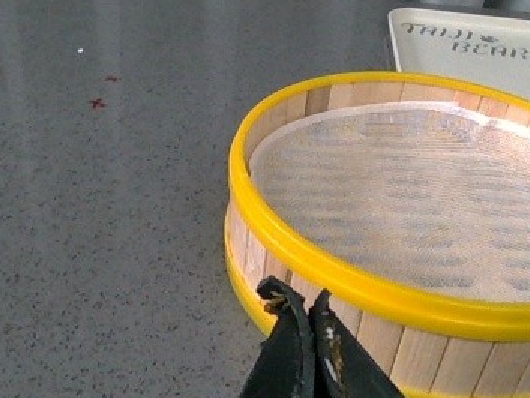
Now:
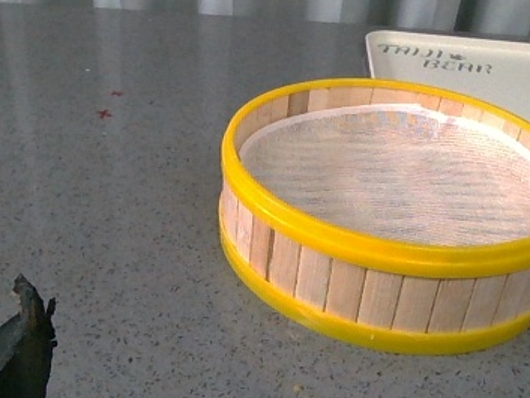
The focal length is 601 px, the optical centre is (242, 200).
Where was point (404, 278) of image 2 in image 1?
[450, 339]
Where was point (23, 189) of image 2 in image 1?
[0, 197]
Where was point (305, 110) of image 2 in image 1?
[325, 108]
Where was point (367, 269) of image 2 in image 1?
[405, 327]
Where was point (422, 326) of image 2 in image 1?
[468, 390]
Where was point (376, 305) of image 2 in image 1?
[413, 365]
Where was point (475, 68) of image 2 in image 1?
[509, 52]
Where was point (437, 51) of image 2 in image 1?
[467, 32]
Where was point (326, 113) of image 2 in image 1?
[349, 111]
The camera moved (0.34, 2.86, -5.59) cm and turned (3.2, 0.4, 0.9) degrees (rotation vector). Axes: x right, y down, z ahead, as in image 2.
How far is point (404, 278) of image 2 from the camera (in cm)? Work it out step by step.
Match in image 1: (450, 339)
Lens distortion: small
With the camera's turn undone = (450, 339) rotated by (-3.2, -0.4, -0.9) degrees = (451, 371)
Disparity in y = 371 - 278 = 93 px
Pixels from centre = 371 - 200 = 171 px
Depth = (focal length × move down - pixels from centre × move ahead) / disparity = (601 × 2.86 - 171 × (-5.59)) / 93 = (1718.86 - (-955.89)) / 93 = 2674.75 / 93 = 28.8 cm
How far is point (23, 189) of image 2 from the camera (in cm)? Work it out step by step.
Match in image 1: (0, 197)
Lens distortion: small
With the camera's turn undone = (0, 197) rotated by (-3.2, -0.4, -0.9) degrees = (-5, 234)
Disparity in y = 234 - 189 = 45 px
Pixels from centre = 234 - 200 = 34 px
Depth = (focal length × move down - pixels from centre × move ahead) / disparity = (601 × 2.86 - 34 × (-5.59)) / 45 = (1718.86 - (-190.06)) / 45 = 1908.92 / 45 = 42.4 cm
